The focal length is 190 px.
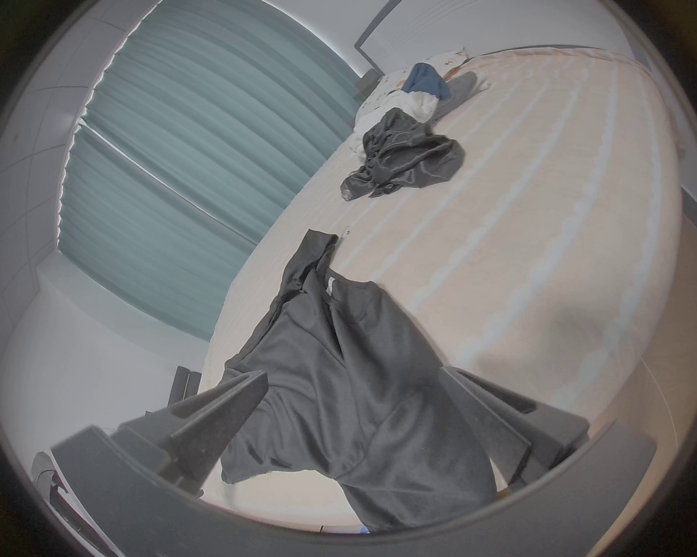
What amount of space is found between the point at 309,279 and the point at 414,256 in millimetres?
186

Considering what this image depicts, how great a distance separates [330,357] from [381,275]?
0.407 feet

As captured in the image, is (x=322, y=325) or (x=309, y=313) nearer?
(x=322, y=325)

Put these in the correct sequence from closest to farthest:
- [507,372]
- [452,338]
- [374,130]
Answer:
[507,372], [452,338], [374,130]

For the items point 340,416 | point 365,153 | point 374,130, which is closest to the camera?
point 340,416

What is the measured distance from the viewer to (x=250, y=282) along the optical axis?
0.834 meters

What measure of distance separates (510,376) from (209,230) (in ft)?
6.562

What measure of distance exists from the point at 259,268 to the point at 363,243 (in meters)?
0.677

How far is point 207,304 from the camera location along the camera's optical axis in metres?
1.876

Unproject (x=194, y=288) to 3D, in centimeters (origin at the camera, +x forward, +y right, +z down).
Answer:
(171.1, -169.4, 10.3)

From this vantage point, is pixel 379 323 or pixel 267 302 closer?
pixel 379 323

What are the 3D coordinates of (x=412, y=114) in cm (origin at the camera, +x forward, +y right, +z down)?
(31.4, 14.2, -35.8)

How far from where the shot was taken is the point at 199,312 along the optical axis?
1.901 meters

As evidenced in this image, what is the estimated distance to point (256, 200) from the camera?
4.757ft

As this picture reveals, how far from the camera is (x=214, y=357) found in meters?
0.720

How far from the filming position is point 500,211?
6.24 inches

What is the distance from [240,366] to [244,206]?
1470 millimetres

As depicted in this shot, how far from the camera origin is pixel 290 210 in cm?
102.1

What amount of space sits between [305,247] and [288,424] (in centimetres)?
32.8

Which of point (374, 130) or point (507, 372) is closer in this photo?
point (507, 372)

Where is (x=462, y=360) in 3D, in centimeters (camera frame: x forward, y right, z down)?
(12.9, 9.2, 6.5)

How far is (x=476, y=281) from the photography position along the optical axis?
0.495 ft

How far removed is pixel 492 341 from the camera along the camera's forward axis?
0.119 metres
